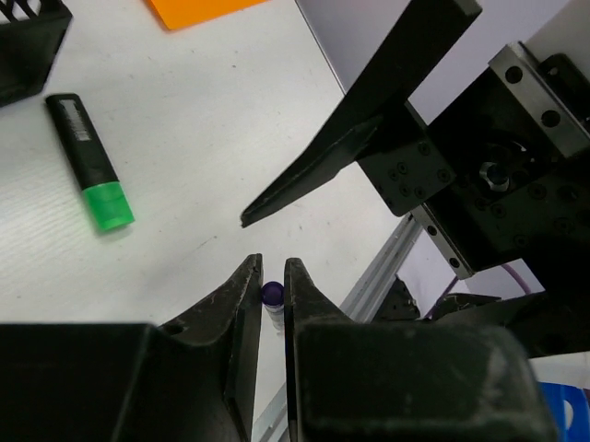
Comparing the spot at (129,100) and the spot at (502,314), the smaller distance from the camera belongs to the spot at (502,314).
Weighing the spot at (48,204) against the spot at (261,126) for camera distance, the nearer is the spot at (48,204).
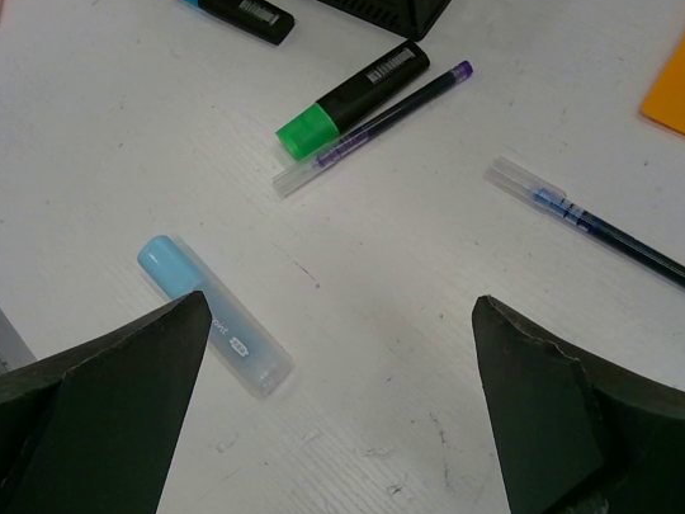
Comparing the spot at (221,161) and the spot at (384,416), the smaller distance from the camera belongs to the spot at (384,416).
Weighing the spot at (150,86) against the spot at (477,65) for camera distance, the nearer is the spot at (477,65).
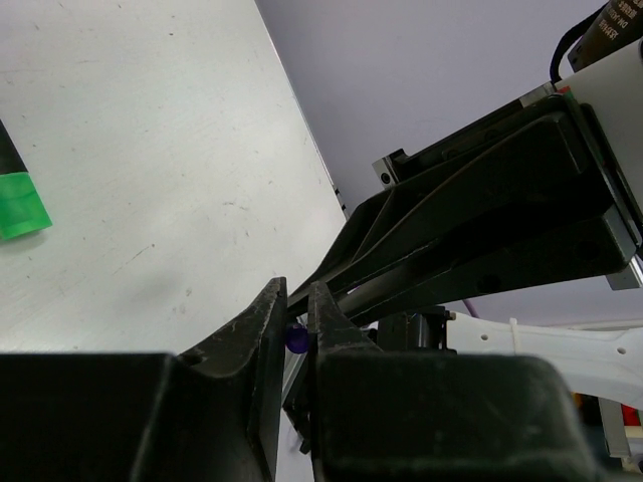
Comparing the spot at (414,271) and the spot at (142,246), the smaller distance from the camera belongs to the spot at (414,271).
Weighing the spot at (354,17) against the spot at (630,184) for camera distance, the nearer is the spot at (630,184).
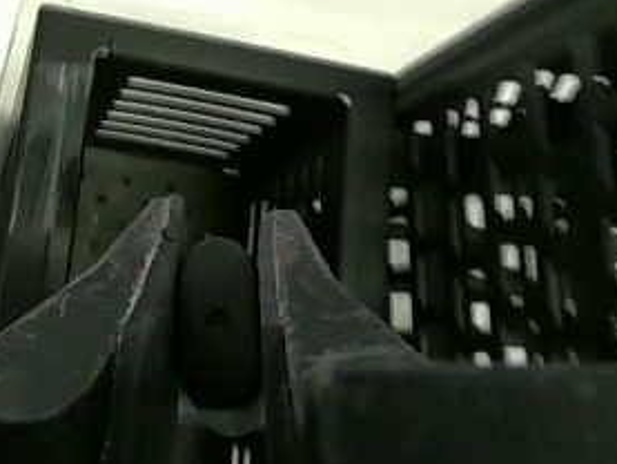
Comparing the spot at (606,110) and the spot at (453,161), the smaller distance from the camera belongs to the spot at (606,110).
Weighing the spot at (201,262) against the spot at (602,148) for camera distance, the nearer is the spot at (201,262).
